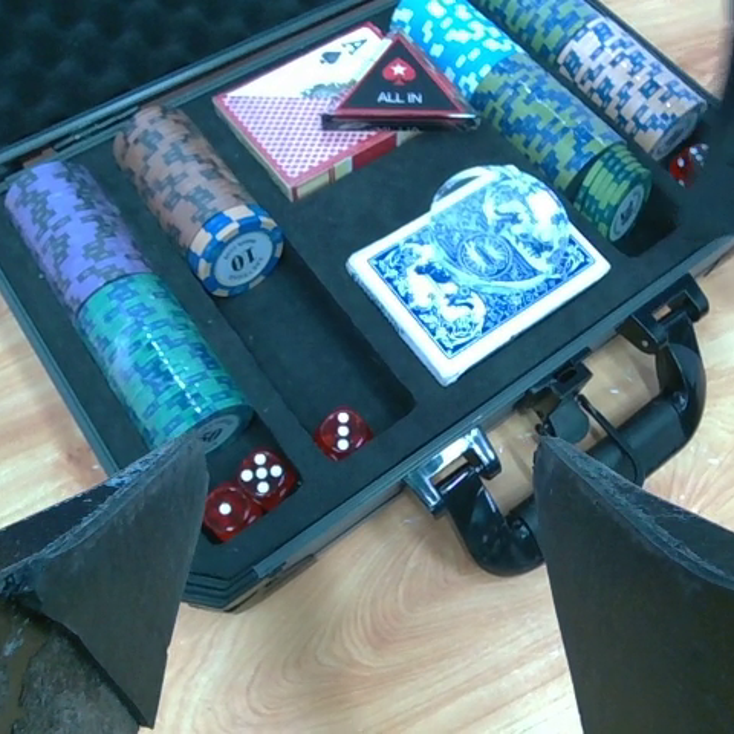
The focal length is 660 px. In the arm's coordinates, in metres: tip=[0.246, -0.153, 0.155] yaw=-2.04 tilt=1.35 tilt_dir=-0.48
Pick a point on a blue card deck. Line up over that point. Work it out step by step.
Blue card deck: pixel (479, 268)
Going straight down, the gripper lands at: (361, 567)
Gap right in the picture ≈ 0.046 m
Gap up in the picture ≈ 0.106 m
Picture right, in the arm's axes = (cos(yaw), sin(yaw)) = (cos(-2.04), sin(-2.04)) = (-0.452, -0.892)
Picture up, in the arm's axes = (-sin(yaw), cos(yaw)) = (0.892, -0.452)
Move = gap right * picture right + gap up * picture up = 0.046 * (-0.452, -0.892) + 0.106 * (0.892, -0.452) = (0.074, -0.089) m
Target = tip + move = (0.246, -0.153) + (0.074, -0.089) = (0.320, -0.242) m
Distance to move = sqrt(0.074^2 + (-0.089)^2) = 0.116 m
Already lined up (within 0.02 m)? 0.116 >= 0.02, so no
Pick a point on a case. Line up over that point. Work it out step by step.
Case: pixel (9, 80)
Going straight down, the gripper lands at: (361, 567)
Gap right in the picture ≈ -0.163 m
Gap up in the picture ≈ 0.199 m
Picture right, in the arm's axes = (cos(yaw), sin(yaw)) = (cos(-2.04), sin(-2.04)) = (-0.452, -0.892)
Picture up, in the arm's axes = (-sin(yaw), cos(yaw)) = (0.892, -0.452)
Move = gap right * picture right + gap up * picture up = -0.163 * (-0.452, -0.892) + 0.199 * (0.892, -0.452) = (0.251, 0.055) m
Target = tip + move = (0.246, -0.153) + (0.251, 0.055) = (0.497, -0.098) m
Distance to move = sqrt(0.251^2 + 0.055^2) = 0.257 m
Already lined up (within 0.02 m)? 0.257 >= 0.02, so no
